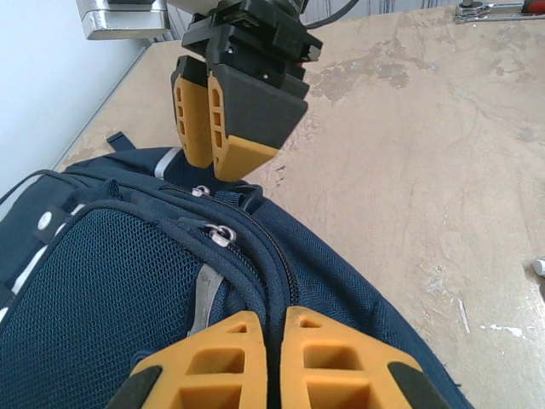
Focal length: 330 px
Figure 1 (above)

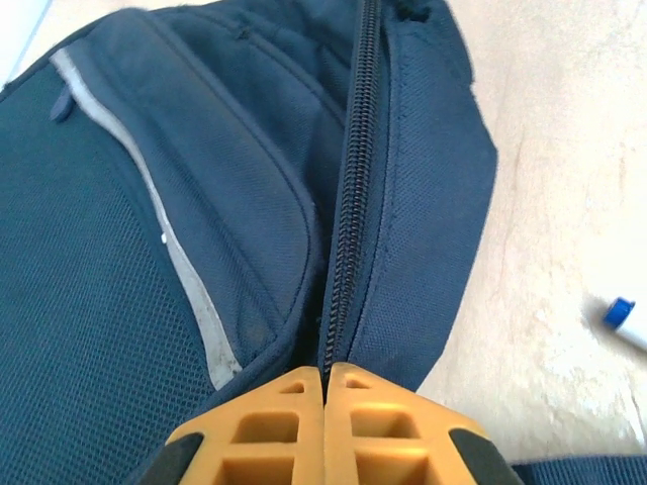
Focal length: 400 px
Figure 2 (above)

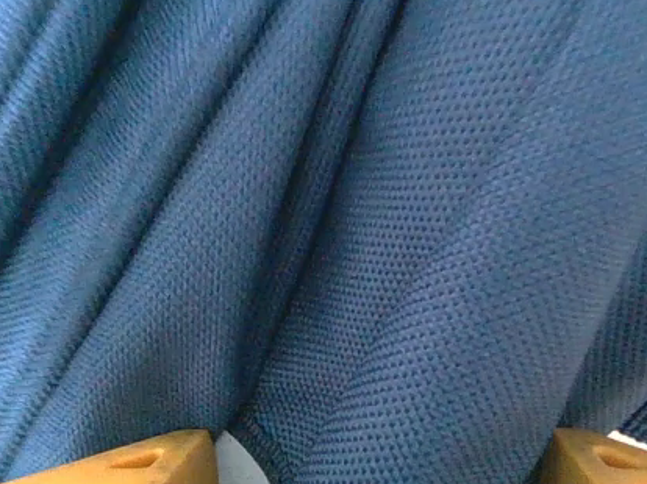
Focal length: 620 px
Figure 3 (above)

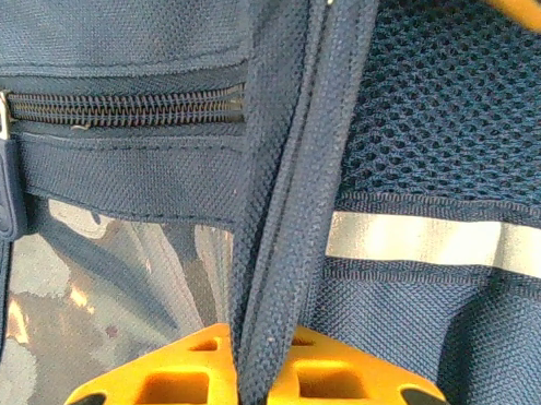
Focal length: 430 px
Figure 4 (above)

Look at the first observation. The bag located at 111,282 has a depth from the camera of 13.2cm.
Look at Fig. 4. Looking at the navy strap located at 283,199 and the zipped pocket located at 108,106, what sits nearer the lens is the navy strap.
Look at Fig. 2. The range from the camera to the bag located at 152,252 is 15.4cm.
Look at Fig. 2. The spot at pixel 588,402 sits 14.8cm from the camera.
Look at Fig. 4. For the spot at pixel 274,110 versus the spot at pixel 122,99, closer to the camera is the spot at pixel 274,110.
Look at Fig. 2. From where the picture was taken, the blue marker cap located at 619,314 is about 15.0cm away.
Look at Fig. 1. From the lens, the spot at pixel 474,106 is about 37.7cm away.
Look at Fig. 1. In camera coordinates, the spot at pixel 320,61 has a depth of 50.4cm.
